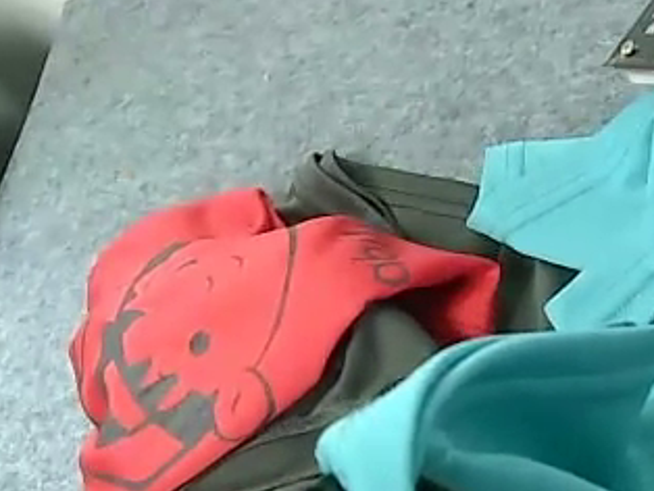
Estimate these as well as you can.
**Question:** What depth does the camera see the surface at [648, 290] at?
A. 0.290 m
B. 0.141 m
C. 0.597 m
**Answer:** A

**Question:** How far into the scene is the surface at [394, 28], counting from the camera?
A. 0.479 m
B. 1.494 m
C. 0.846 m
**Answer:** A

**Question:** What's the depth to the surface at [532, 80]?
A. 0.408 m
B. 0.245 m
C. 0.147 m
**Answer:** A

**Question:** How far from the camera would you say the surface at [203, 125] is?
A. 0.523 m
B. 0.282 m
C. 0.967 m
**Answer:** A

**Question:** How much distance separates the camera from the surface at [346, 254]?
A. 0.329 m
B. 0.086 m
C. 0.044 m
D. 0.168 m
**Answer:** A

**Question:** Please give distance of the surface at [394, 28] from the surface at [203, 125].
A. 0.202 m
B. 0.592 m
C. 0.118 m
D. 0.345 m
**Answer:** C

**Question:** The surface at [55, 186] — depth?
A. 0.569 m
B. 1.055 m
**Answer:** A

